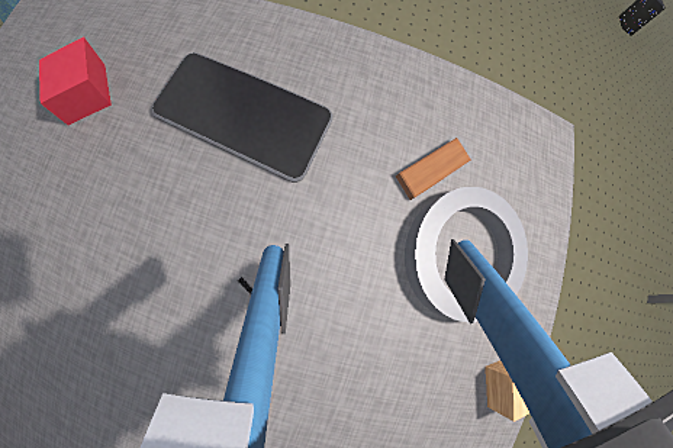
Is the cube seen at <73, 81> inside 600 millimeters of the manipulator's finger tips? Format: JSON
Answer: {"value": true}
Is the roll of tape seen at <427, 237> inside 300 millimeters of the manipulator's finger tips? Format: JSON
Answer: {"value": true}
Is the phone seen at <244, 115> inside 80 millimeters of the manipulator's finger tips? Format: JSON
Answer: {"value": false}
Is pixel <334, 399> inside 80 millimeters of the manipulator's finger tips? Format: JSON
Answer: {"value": false}
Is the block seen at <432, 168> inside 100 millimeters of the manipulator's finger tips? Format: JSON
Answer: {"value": false}
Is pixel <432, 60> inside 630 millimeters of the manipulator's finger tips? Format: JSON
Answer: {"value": true}
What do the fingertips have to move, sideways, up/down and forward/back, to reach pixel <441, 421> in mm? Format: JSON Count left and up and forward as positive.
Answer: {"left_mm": -92, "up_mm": -199, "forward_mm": 58}
